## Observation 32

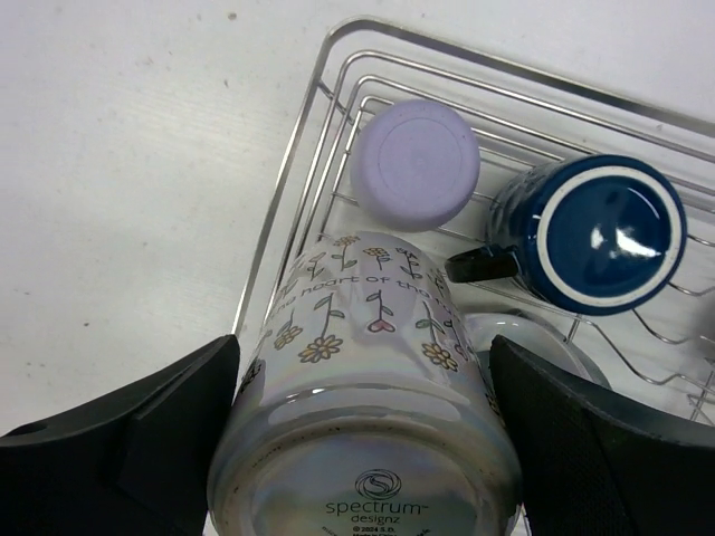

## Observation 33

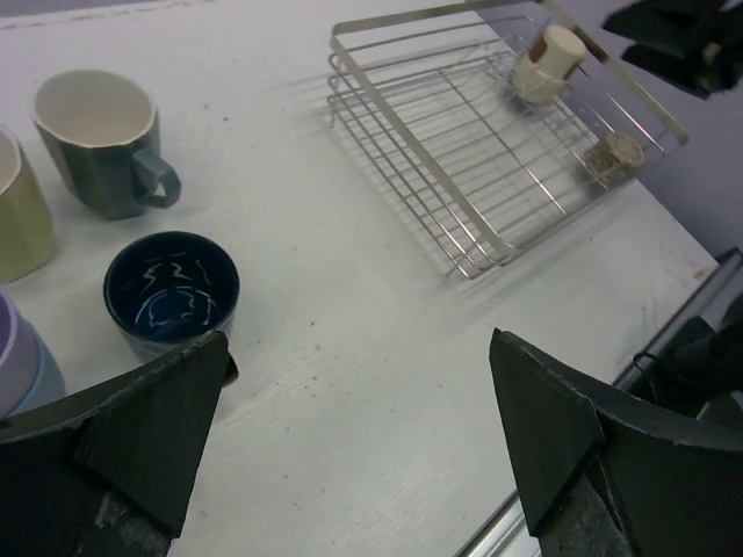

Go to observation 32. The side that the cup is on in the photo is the right.
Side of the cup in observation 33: left.
